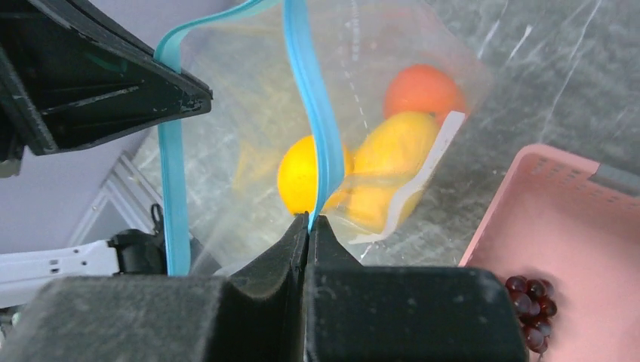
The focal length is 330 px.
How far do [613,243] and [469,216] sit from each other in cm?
14.4

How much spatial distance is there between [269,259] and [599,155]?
0.430 metres

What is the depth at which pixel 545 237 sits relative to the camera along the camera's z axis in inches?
14.61

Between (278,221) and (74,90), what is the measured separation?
0.382 metres

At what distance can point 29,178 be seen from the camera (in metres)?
0.584

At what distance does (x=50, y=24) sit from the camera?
131 mm

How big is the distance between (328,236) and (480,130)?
378mm

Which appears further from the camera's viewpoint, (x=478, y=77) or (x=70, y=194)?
(x=70, y=194)

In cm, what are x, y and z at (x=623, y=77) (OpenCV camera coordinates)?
(33.9, -11.7, 37.0)

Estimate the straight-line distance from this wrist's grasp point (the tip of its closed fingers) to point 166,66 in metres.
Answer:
0.112

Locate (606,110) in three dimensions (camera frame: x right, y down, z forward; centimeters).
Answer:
(32.1, -7.9, 37.1)

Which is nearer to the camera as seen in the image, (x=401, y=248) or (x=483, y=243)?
(x=483, y=243)

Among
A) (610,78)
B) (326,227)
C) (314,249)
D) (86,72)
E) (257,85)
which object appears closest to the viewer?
(314,249)

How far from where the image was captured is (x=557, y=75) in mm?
396

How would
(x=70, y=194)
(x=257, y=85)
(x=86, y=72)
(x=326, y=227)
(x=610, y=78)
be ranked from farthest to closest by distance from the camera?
(x=70, y=194) > (x=257, y=85) > (x=610, y=78) > (x=86, y=72) > (x=326, y=227)

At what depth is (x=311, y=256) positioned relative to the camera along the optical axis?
0.094 m

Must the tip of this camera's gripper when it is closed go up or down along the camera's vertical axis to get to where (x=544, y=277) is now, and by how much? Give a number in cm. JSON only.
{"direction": "down", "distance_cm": 9.2}

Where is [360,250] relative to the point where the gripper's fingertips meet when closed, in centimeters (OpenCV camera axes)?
(5.4, 8.0, 30.7)

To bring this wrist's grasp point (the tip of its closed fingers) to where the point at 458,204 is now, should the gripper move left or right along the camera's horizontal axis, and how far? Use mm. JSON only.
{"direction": "right", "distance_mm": 174}

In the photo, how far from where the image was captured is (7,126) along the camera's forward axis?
136 millimetres

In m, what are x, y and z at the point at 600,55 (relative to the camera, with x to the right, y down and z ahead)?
(0.324, -0.147, 0.382)

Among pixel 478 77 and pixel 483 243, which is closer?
pixel 483 243

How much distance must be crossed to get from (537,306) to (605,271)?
91 mm

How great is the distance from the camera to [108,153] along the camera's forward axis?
67.4 cm

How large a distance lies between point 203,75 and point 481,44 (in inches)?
19.40

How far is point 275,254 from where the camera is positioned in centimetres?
9.4

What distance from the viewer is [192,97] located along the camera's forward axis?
7.34 inches
